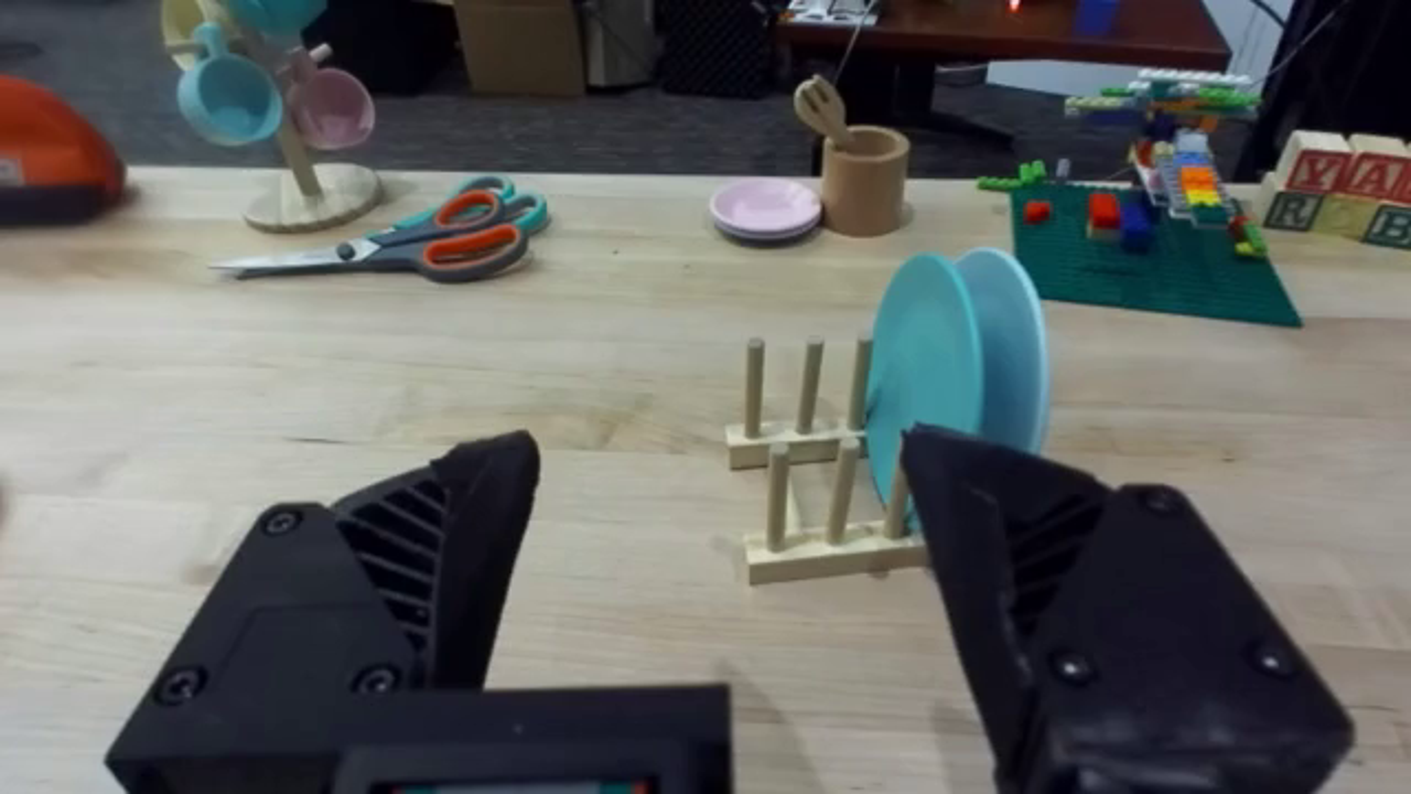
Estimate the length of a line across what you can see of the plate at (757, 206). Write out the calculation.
Actual size ≈ 7.7 cm
Edges: (711, 206), (819, 206)
Size in pixels = 819 − 711 = 108 px
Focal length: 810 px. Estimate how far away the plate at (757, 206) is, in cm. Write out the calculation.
Distance = focal length × actual size ÷ size in pixels = 810 × 7.7 ÷ 108 = 57.8 cm
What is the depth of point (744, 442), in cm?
38.6
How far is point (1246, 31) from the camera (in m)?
2.304
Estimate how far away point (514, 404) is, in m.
0.436
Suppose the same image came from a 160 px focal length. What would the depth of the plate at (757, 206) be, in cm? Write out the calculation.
Distance = focal length × actual size ÷ size in pixels = 160 × 7.7 ÷ 108 = 11.4 cm
